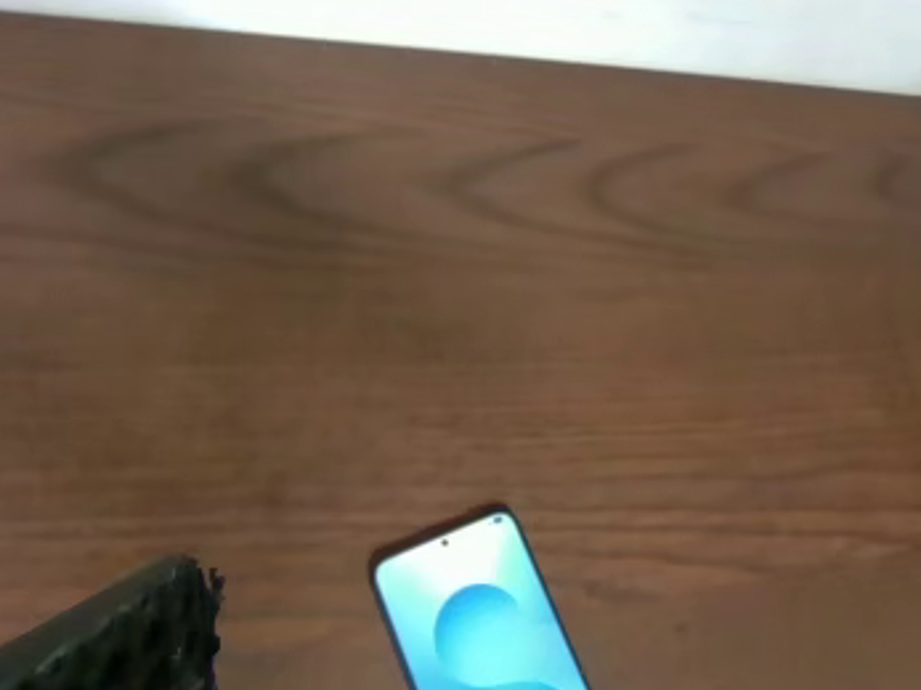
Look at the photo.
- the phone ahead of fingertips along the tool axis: 206 mm
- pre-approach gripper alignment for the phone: 43 mm left / 253 mm down
